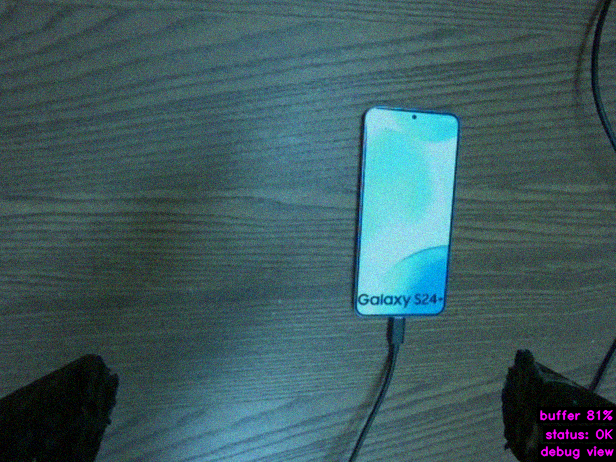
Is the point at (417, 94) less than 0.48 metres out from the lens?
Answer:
Yes.
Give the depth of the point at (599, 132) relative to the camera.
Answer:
0.347 metres.
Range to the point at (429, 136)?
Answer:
0.312 metres.
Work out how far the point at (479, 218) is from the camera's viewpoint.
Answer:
0.337 metres.
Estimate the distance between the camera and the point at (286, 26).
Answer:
0.294 metres.
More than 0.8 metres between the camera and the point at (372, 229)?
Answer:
No.
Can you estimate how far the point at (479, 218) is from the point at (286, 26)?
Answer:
0.209 metres.
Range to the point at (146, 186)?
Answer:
0.291 metres.
